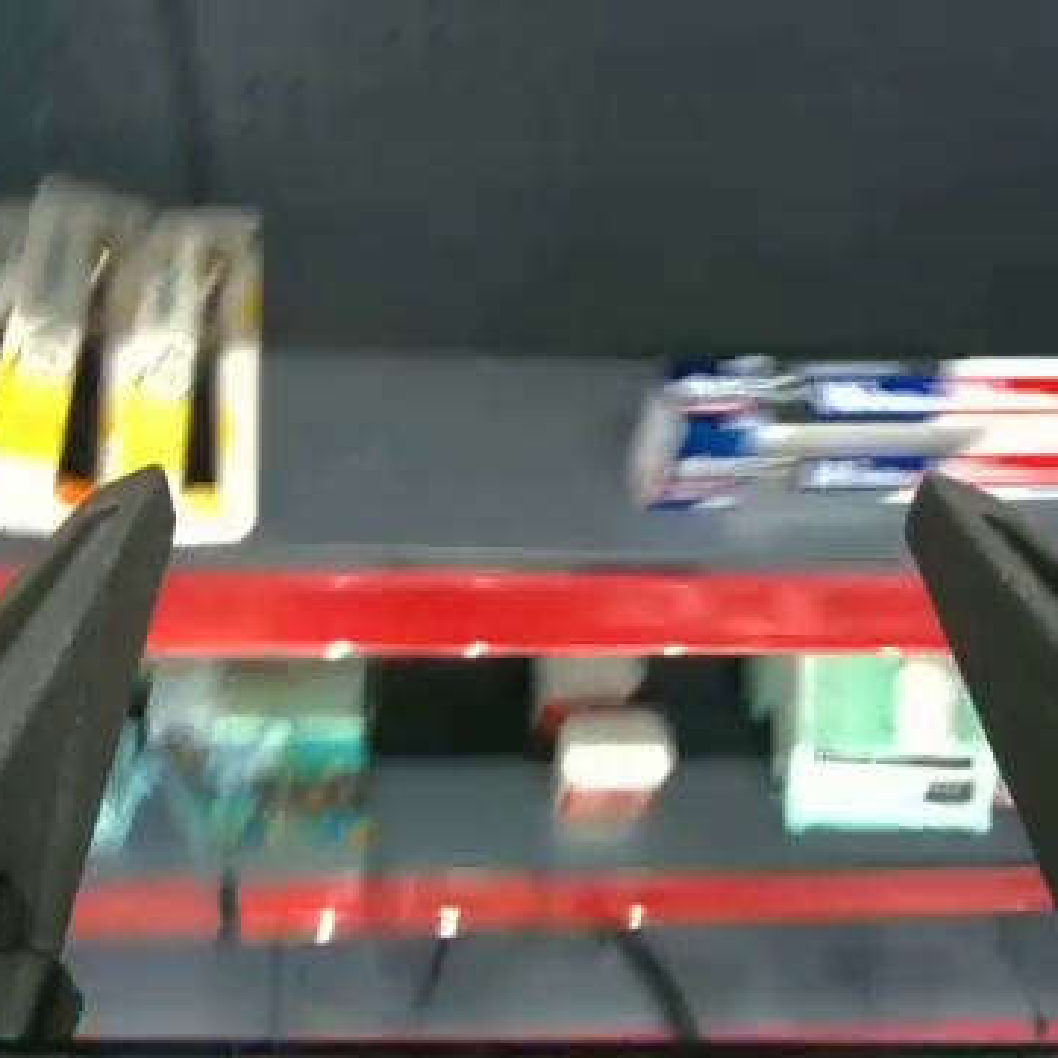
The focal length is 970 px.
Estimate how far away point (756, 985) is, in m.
1.10
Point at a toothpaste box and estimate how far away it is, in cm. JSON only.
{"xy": [759, 424], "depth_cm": 40.1}
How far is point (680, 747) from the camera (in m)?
0.81
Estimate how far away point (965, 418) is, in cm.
40.7
